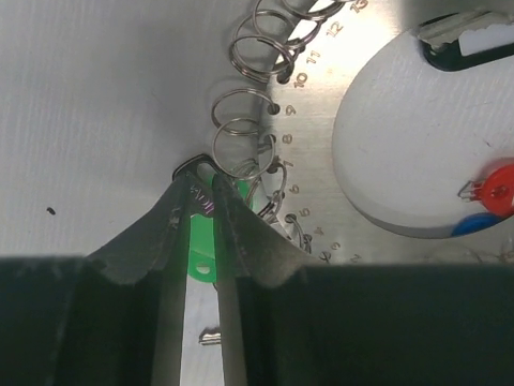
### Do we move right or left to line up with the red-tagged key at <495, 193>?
Right

